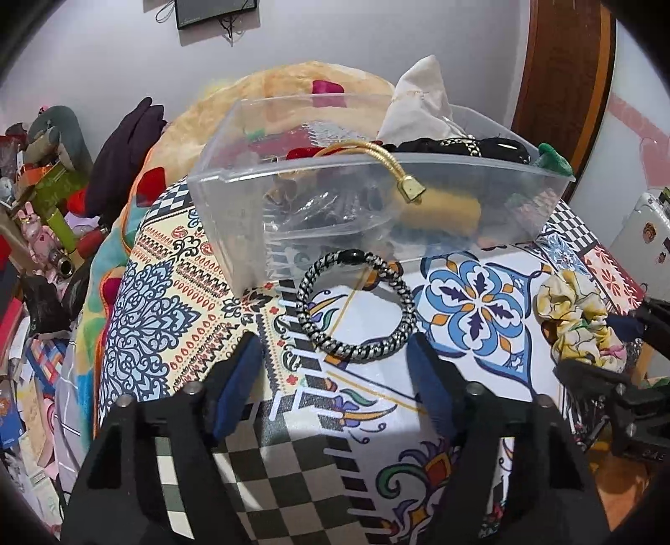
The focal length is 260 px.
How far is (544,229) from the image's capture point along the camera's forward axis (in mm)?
197

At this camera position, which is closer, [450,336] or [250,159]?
[450,336]

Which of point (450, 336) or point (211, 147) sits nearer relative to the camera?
point (211, 147)

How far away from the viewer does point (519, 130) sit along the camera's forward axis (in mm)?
1447

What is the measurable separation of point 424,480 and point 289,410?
6.8cm

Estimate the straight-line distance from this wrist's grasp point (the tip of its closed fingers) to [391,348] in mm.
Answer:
30

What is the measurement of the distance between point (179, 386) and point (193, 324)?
3.7 cm

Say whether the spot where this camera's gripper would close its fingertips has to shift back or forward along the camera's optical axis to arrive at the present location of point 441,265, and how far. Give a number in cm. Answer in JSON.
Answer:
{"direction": "forward", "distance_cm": 2.8}

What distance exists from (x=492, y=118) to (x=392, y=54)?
104.4 cm

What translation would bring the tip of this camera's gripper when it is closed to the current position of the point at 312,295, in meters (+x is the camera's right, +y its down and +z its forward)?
(-0.013, -0.021, 0.011)

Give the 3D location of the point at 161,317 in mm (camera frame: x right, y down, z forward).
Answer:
(-104, 28, 127)

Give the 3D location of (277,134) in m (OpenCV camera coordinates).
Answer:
(-0.054, -0.128, 0.213)

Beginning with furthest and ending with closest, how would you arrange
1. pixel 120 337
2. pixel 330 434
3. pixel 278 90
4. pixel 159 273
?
pixel 278 90 > pixel 159 273 > pixel 120 337 > pixel 330 434

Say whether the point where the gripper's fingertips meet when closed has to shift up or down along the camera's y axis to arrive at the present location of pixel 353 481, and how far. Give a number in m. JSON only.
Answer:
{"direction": "down", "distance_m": 0.051}

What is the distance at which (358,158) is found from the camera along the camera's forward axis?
0.095 metres

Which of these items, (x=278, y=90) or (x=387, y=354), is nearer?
(x=387, y=354)

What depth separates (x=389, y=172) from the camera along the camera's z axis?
0.333 ft

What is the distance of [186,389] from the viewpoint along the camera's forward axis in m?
0.069

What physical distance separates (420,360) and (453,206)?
0.084m

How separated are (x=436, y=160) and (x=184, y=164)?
0.500 meters

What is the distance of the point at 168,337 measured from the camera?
0.391 feet

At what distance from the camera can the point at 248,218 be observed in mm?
103

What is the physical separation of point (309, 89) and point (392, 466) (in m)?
0.666

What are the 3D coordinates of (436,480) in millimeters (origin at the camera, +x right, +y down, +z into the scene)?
(43, 90, 77)

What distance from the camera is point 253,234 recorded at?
111 millimetres

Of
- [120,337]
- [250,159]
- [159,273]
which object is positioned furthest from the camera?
[250,159]

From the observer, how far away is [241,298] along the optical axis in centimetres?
14.0
